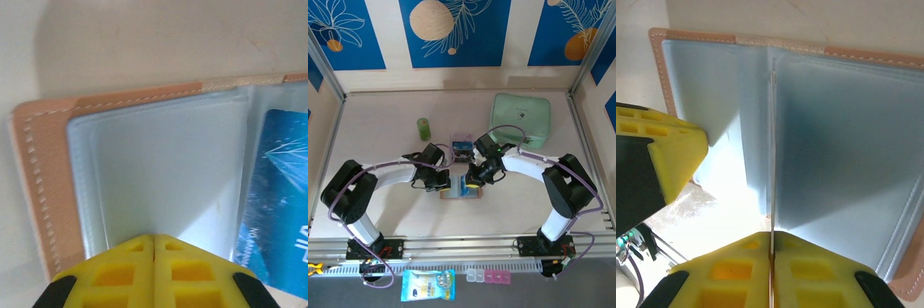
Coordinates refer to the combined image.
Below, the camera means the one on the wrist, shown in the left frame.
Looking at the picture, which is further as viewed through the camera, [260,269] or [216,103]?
[260,269]

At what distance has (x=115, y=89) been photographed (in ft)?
0.238

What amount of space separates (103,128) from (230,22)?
56 millimetres

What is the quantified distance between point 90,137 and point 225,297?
5.0cm

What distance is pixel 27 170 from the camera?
0.064 m

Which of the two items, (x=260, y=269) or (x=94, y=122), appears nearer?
(x=94, y=122)

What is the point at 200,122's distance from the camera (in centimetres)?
8.5

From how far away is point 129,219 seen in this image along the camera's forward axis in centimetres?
8.3

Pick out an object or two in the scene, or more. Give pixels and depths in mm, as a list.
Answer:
- blue credit card [297,199]: 99 mm

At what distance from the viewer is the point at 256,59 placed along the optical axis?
0.096 meters

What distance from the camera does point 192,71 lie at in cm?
8.4

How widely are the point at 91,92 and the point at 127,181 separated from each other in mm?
28

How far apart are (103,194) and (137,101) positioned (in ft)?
0.096

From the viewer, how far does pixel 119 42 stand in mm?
68

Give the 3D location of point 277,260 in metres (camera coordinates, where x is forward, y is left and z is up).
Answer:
(0.107, -0.053, -0.046)

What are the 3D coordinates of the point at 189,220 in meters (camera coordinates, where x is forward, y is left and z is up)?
(0.098, -0.014, -0.026)

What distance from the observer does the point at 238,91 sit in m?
0.092

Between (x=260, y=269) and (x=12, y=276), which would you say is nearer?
(x=12, y=276)
